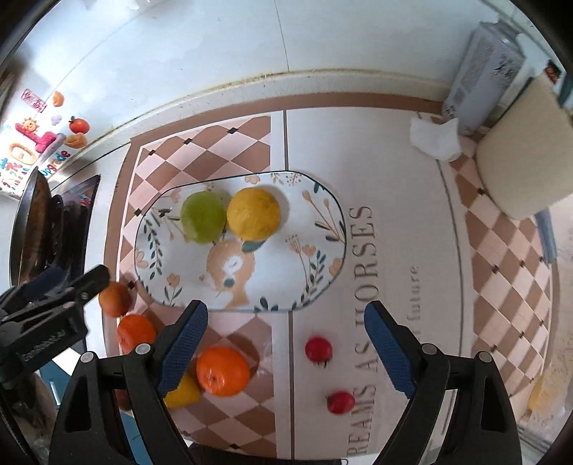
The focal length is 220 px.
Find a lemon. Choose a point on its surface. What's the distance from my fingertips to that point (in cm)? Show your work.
Where the fingertips would meet: at (286, 304), depth ≈ 12.9 cm
Lemon: at (253, 212), depth ≈ 21.6 cm
Ahead = object depth - fingertip depth = 21.6 - 12.9 = 8.7 cm
Right of the fingertips ≈ -3.2 cm
Down from the fingertips ≈ -6.7 cm
Total distance = √(ahead² + right² + down²) = √(8.7² + (-3.2)² + (-6.7)²) = 11.4 cm
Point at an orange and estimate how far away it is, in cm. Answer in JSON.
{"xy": [224, 373], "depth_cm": 19.8}
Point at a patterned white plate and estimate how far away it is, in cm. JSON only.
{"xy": [283, 273], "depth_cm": 24.6}
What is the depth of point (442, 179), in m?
0.248
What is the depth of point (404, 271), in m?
0.234
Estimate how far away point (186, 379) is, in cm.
21.8
